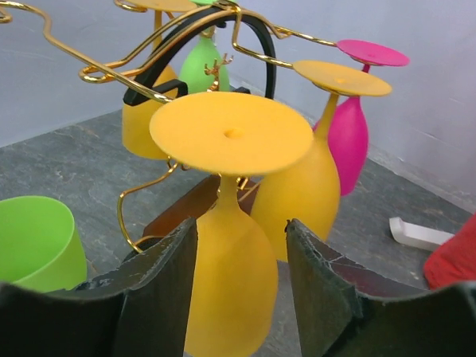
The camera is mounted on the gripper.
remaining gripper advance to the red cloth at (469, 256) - 8 cm.
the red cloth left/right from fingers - Right 26 cm.
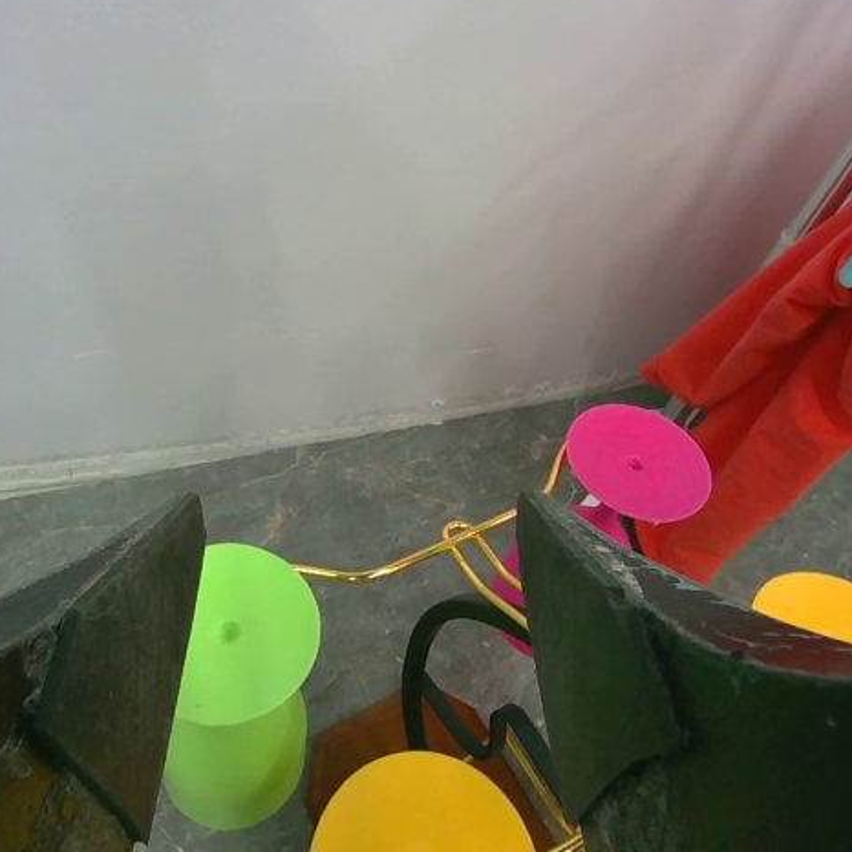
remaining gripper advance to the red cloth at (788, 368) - 24 cm.
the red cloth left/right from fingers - Right 28 cm.
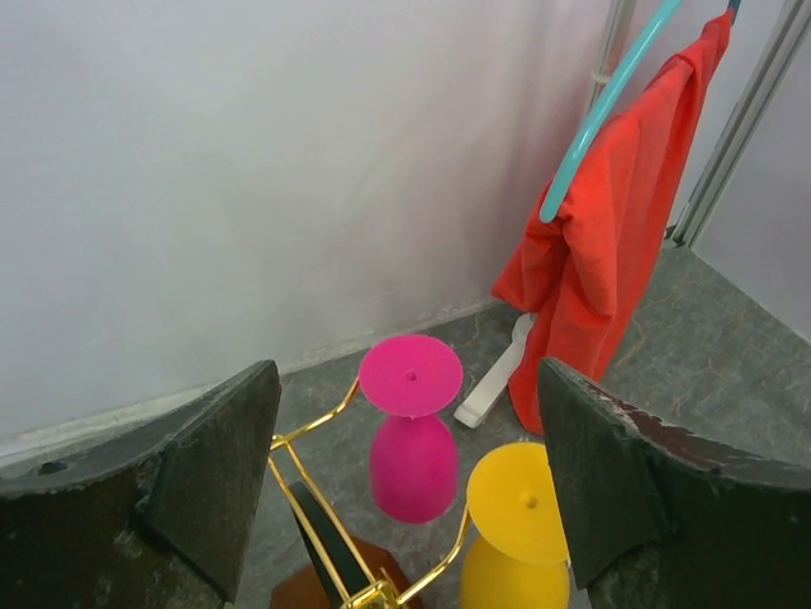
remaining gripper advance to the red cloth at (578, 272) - 19 cm.
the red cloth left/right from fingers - Right 14 cm.
